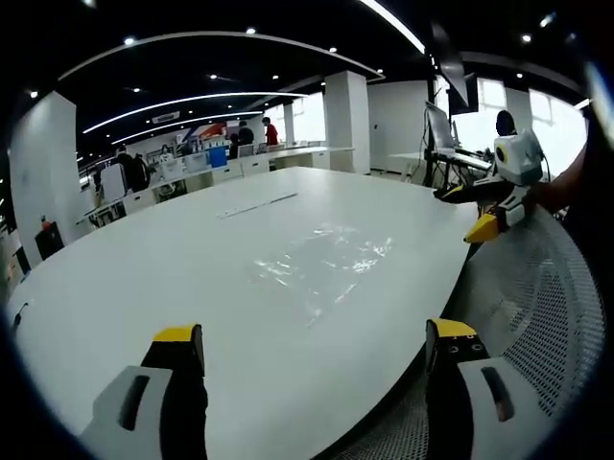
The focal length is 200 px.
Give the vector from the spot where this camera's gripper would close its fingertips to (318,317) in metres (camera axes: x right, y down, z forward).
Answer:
(0.010, 0.053, 0.105)

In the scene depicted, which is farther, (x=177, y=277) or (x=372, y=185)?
(x=372, y=185)

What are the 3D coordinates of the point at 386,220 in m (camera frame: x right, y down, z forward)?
(0.181, -0.026, 0.472)

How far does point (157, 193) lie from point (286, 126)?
5190 mm

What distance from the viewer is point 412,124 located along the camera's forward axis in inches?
153.77

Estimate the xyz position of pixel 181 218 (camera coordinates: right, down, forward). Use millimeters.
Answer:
(-470, -50, 624)

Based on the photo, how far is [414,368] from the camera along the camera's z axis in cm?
15.0

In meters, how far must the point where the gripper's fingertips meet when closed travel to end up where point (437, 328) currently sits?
0.080

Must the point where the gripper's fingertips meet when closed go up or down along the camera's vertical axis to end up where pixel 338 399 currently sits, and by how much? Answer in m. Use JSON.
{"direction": "down", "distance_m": 0.099}

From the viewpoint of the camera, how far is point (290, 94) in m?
5.261

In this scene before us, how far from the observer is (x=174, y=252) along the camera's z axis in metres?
0.396

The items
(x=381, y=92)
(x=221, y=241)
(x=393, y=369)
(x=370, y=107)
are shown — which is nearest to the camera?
(x=393, y=369)

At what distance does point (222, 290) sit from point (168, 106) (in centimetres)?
645.7

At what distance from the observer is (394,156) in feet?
7.511

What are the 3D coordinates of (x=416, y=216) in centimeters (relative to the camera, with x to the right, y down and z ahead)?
(27.9, -4.2, 48.8)

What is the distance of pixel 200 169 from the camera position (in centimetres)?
225.7

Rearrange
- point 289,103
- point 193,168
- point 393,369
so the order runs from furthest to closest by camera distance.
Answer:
point 289,103
point 193,168
point 393,369

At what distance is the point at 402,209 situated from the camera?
0.533m

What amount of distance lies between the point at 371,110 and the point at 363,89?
2.830 ft

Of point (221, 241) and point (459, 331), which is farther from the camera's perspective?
point (221, 241)

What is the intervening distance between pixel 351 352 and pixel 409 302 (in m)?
0.106

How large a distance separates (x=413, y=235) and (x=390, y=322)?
0.244 m

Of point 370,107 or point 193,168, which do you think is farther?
point 370,107

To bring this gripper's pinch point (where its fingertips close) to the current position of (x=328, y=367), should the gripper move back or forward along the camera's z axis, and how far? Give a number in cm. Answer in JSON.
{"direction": "forward", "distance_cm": 4.3}

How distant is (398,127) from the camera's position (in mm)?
4201

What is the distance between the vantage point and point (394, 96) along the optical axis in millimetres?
3919

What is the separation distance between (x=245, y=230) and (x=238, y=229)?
0.023m
